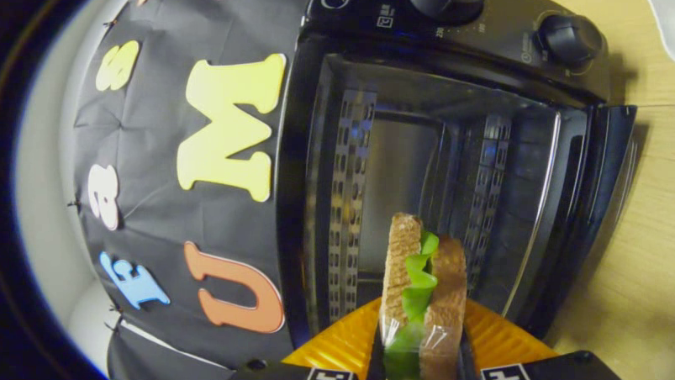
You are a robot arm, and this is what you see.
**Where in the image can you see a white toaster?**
can't see any white toaster

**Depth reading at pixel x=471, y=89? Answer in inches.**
4.8 inches

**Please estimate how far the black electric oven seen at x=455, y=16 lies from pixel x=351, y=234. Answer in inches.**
7.9 inches

